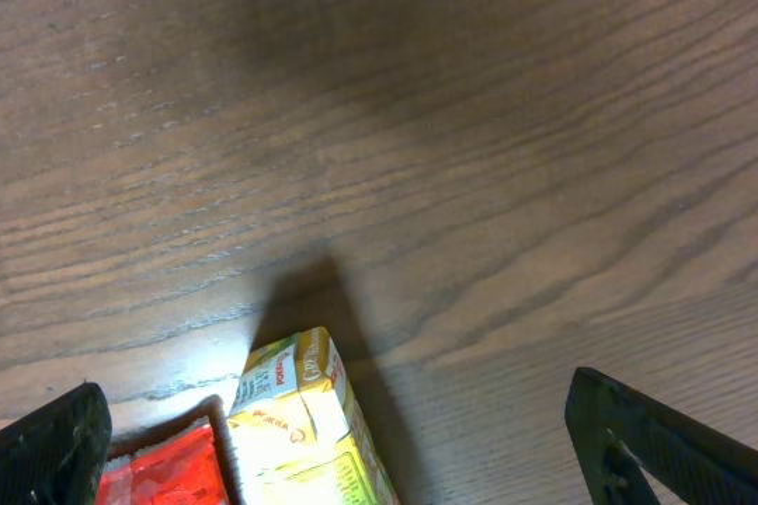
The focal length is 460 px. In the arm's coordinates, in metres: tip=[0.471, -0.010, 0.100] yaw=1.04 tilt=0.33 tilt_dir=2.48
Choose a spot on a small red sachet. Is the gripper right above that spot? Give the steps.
Small red sachet: at (170, 474)
Spot straight below the gripper: (316, 306)
Gap right in the picture ≈ -0.061 m
Gap up in the picture ≈ -0.067 m
Picture right, in the arm's axes = (cos(yaw), sin(yaw)) = (cos(1.04), sin(1.04)) = (0.506, 0.862)
Picture up, in the arm's axes = (-sin(yaw), cos(yaw)) = (-0.862, 0.506)
Move = gap right * picture right + gap up * picture up = -0.061 * (0.506, 0.862) + (-0.067) * (-0.862, 0.506) = (0.027, -0.086) m
Target = tip + move = (0.471, -0.010) + (0.027, -0.086) = (0.498, -0.096) m
Distance to move = sqrt(0.027^2 + (-0.086)^2) = 0.090 m
Lined up (within 0.02 m)? 0.090 >= 0.02, so no
